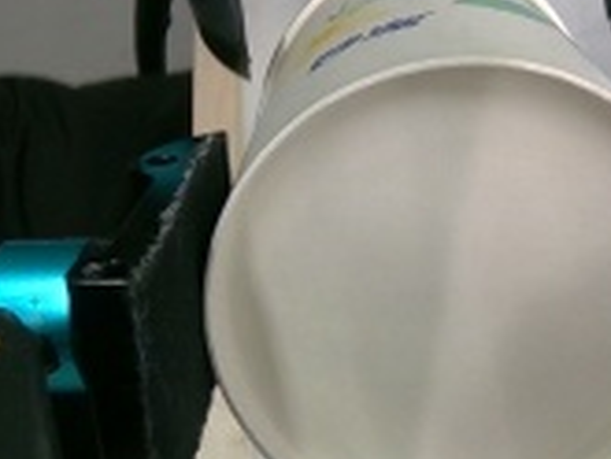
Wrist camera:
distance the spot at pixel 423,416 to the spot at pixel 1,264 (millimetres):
48
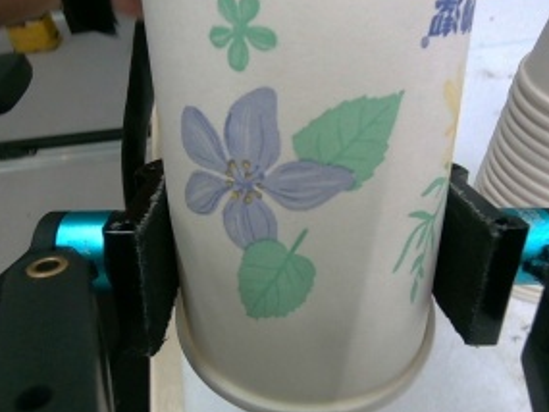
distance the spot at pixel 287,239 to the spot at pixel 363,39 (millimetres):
35
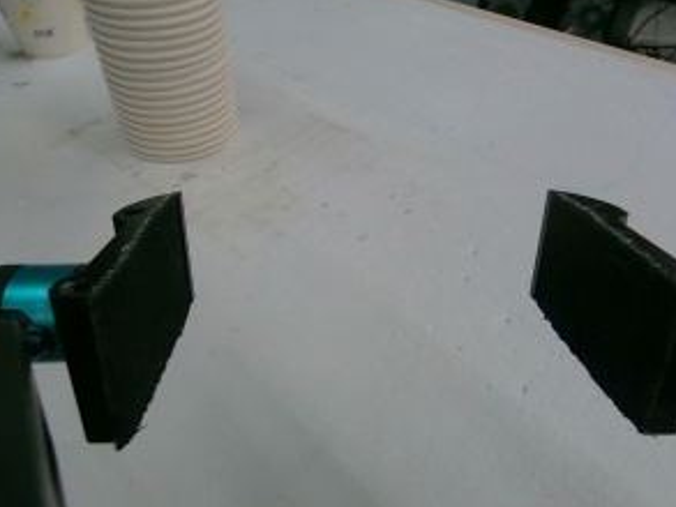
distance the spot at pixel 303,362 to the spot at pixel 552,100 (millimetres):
277
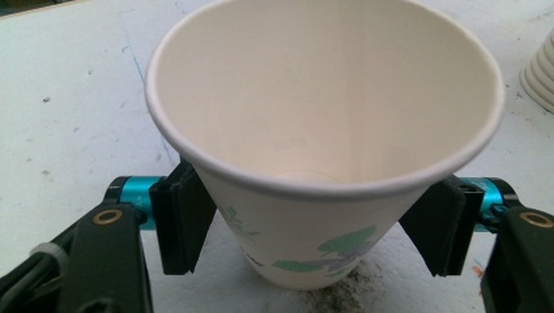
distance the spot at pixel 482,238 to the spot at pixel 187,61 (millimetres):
127
